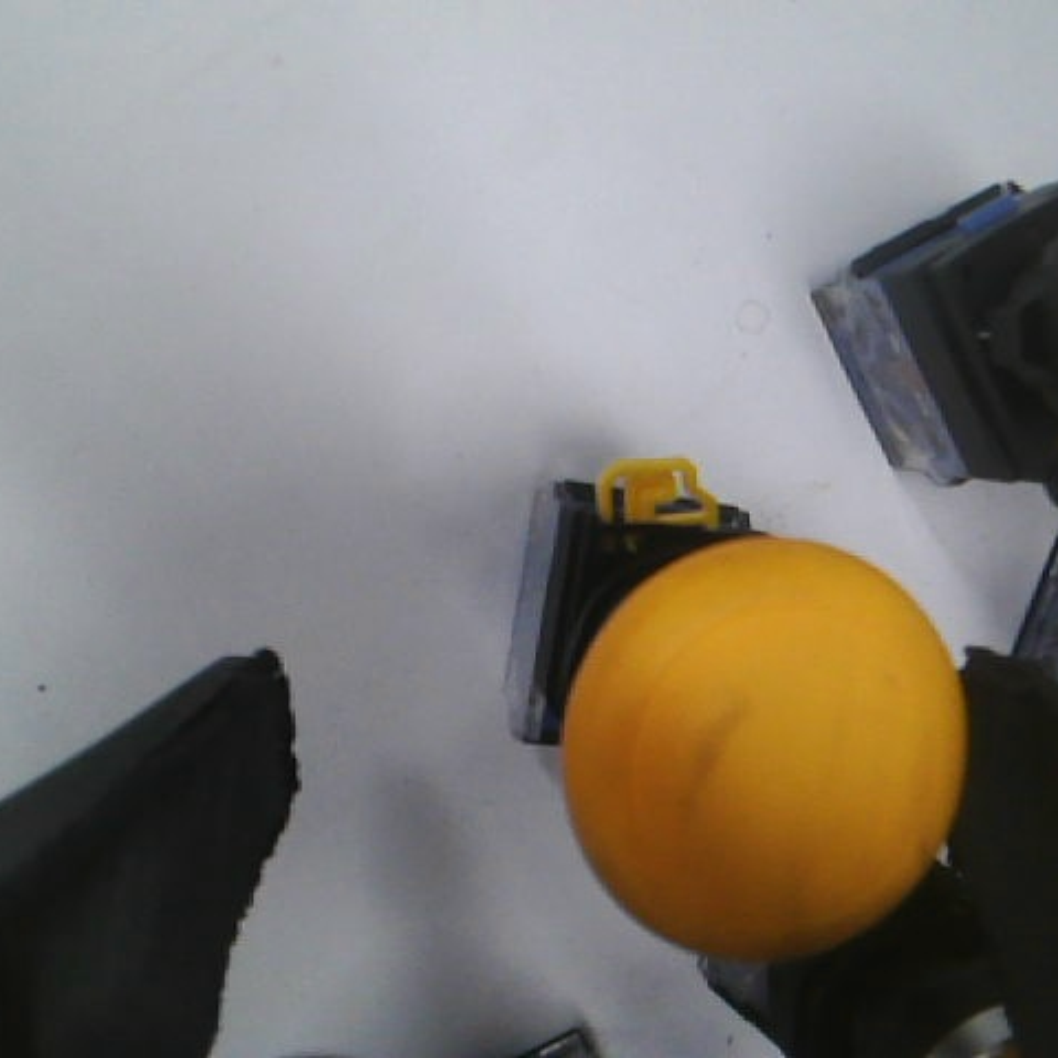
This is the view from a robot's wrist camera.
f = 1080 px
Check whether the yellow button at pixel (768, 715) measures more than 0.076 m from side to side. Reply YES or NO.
NO

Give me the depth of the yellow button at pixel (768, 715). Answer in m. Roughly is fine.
0.10

